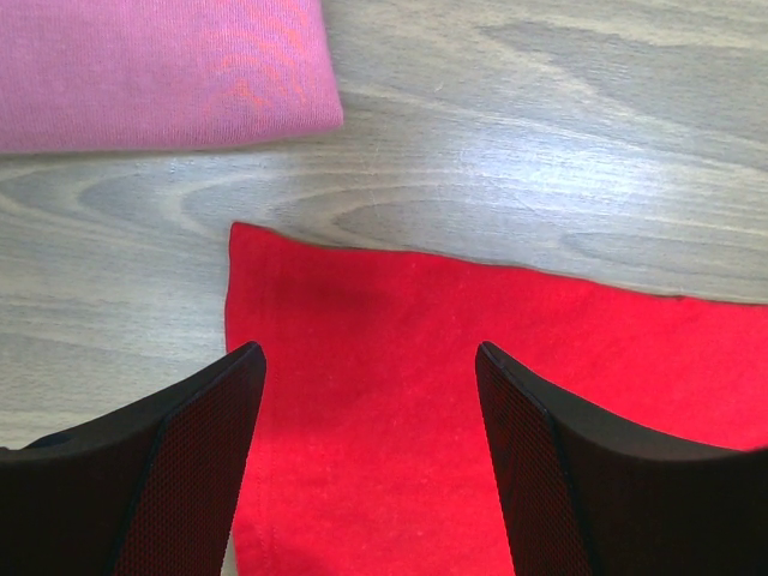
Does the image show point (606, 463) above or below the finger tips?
below

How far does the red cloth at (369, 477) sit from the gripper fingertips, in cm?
about 9.5 cm

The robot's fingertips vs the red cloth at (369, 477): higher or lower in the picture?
higher

